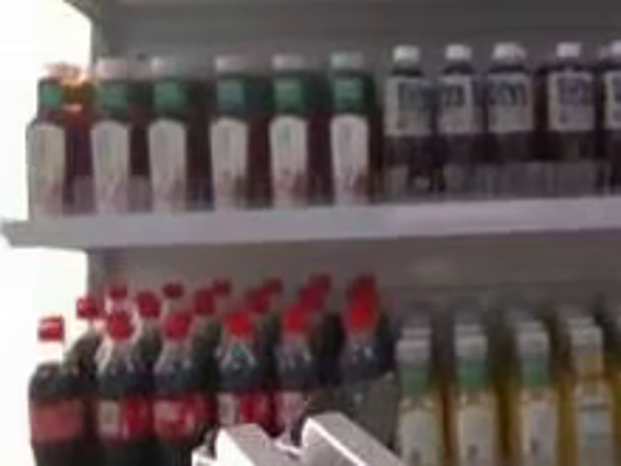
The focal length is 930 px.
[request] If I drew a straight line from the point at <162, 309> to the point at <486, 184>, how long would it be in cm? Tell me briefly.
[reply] Around 47 cm, point to point.
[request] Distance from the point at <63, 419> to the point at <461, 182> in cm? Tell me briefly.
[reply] approx 55 cm
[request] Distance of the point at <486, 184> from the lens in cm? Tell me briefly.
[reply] About 120 cm from the camera.
